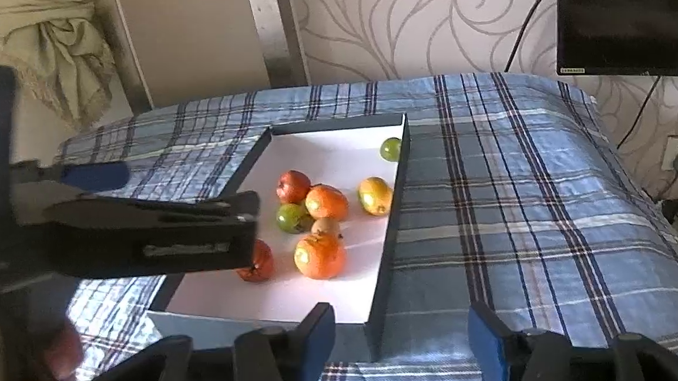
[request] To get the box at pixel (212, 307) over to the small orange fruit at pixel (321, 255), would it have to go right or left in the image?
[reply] right
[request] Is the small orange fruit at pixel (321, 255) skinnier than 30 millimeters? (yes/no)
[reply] no
